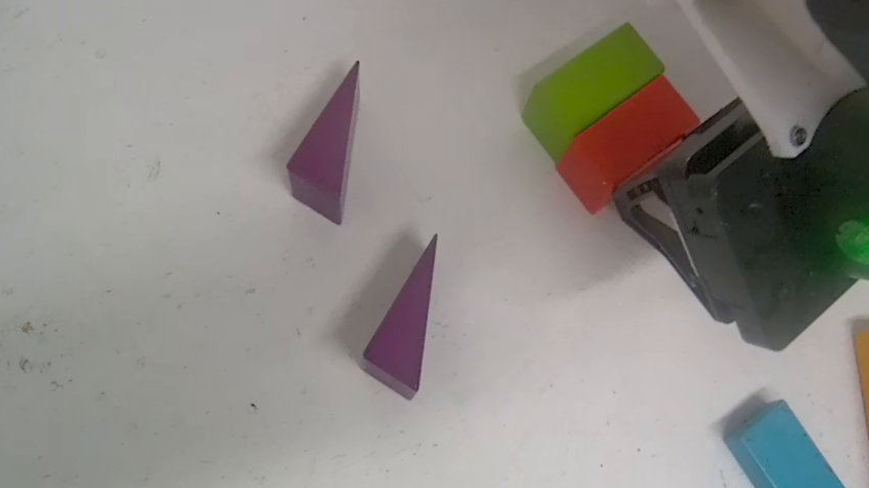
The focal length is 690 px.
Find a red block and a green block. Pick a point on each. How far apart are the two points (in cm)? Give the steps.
Red block: pixel (650, 121), depth ≈ 32.1 cm
Green block: pixel (615, 66), depth ≈ 32.6 cm
Offset in the image plane ≈ 3.0 cm
Depth offset = 32.6 - 32.1 = 0.5 cm
Straight-line distance = √(offset in the image plane² + depth offset²) = √(3.0² + 0.5²) = 3.0 cm
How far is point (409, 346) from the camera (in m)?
0.280
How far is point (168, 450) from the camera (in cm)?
28.2
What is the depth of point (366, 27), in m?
0.346
